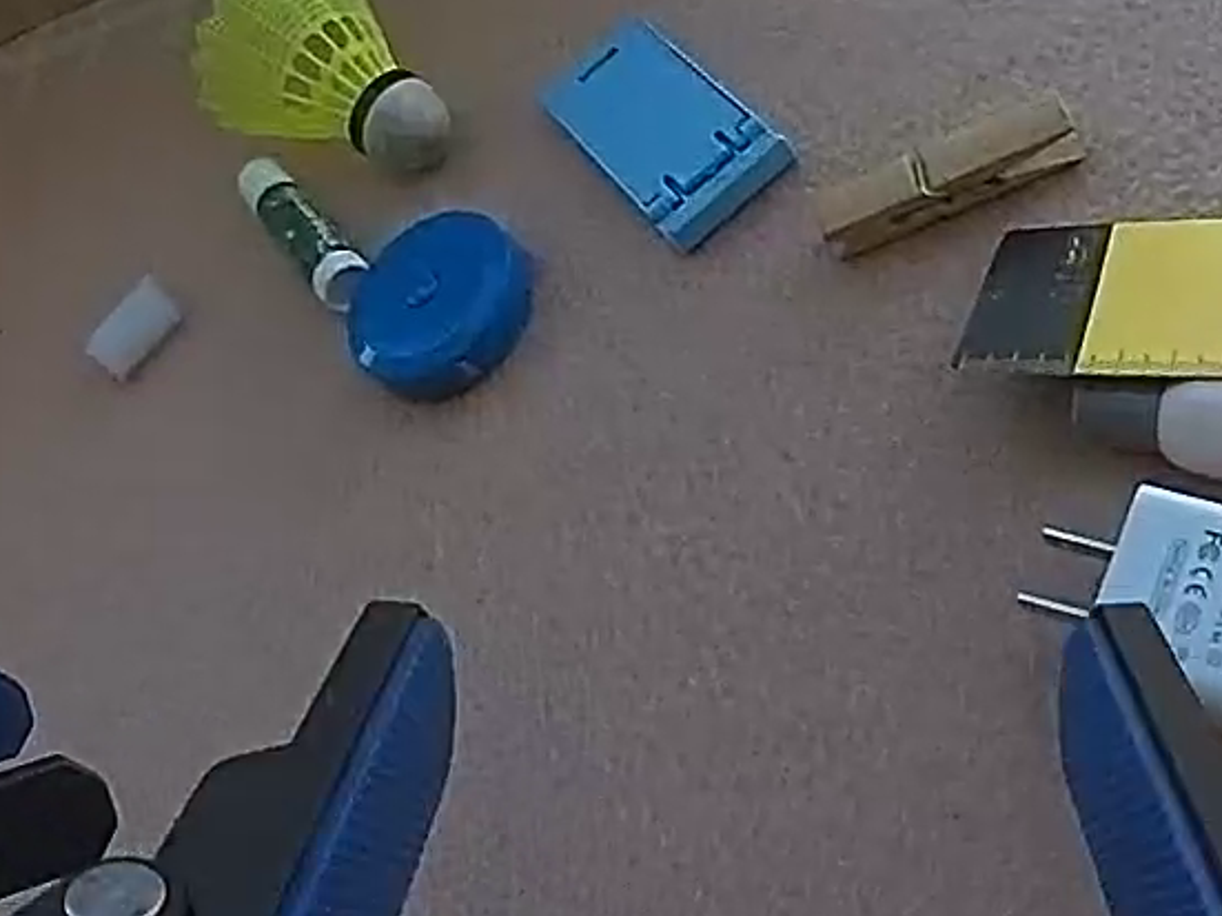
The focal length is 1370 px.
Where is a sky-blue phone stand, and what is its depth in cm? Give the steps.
Position in the image: (666, 134)
Edges: (608, 184), (718, 80)
Apparent span = sqrt((718 - 608)^2 + (184 - 80)^2) = 151 px
True span: about 3.8 cm
Distance = focal length * true span / apparent span = 1370 * 3.8 / 151 = 34.5 cm
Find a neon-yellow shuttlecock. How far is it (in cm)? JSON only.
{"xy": [300, 72], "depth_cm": 37.3}
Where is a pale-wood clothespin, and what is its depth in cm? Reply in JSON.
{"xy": [952, 176], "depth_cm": 28.8}
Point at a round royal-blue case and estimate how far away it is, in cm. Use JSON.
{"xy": [442, 304], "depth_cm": 32.9}
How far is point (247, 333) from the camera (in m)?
0.377
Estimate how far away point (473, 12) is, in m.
0.410
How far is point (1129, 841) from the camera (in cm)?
9.3
